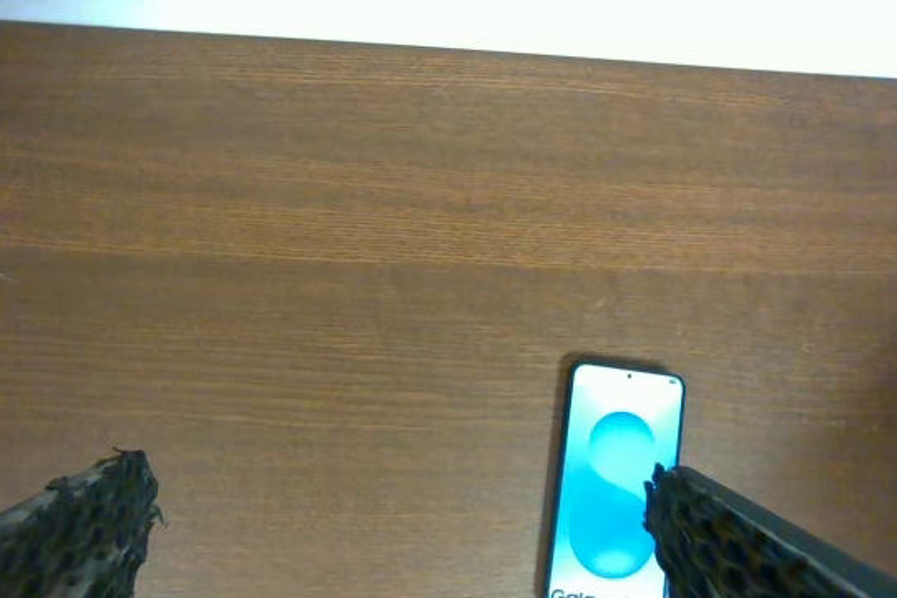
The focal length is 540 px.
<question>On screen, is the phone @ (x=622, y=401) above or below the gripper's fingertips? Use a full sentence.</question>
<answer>In the camera image, the phone @ (x=622, y=401) is above the gripper's fingertips.</answer>
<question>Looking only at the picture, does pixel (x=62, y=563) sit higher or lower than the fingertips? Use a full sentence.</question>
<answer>In the picture, pixel (x=62, y=563) appears lower than the fingertips.</answer>
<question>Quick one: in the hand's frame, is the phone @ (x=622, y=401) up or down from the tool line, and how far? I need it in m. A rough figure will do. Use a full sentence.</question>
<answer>The up/down offset of the phone @ (x=622, y=401) from the tool axis, in gripper coordinates, is 0.14 metres down.</answer>
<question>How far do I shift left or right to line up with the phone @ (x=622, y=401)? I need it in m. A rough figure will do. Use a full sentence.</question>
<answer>In the left-right direction, the phone @ (x=622, y=401) is displaced from the claw by 0.14 metres to the right.</answer>
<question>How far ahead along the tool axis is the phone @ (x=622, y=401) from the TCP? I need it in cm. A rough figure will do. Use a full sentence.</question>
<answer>To be level with the phone @ (x=622, y=401), the gripper must still advance 21 centimetres.</answer>
